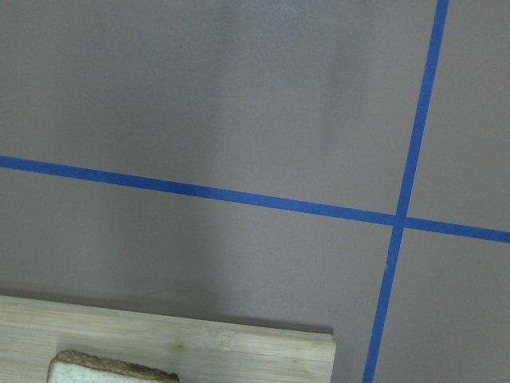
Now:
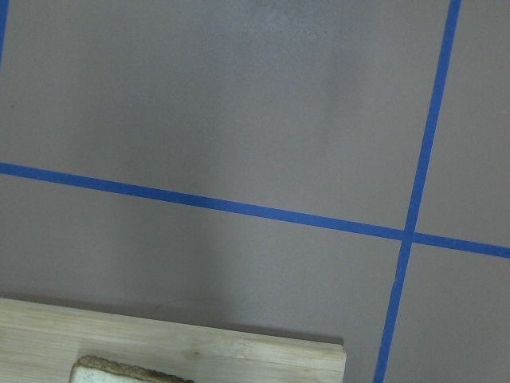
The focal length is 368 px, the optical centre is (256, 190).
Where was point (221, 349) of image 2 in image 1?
[205, 341]
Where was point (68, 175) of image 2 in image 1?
[41, 162]
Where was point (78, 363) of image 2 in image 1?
[56, 358]
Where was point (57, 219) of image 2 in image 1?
[31, 208]
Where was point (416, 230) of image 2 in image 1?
[408, 215]
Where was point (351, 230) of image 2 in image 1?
[340, 216]
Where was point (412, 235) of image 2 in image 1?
[404, 220]
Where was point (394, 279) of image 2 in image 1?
[386, 266]
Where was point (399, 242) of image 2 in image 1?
[391, 227]
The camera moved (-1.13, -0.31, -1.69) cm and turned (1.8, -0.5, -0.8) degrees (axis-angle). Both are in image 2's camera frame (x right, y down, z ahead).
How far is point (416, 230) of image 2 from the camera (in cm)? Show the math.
In image 1: (408, 215)
Lens distortion: small
Without the rotation = (408, 215) rotated by (-1.8, 0.5, 0.8) degrees = (412, 229)
Disparity in x = 412 − 416 = -4 px, too small to triangulate
Estimated depth ≈ 34.9 cm
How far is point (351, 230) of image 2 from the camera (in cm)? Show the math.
In image 1: (340, 216)
Lens distortion: small
Without the rotation = (340, 216) rotated by (-1.8, 0.5, 0.8) degrees = (343, 229)
Disparity in x = 343 − 351 = -8 px, too small to triangulate
Estimated depth ≈ 34.8 cm
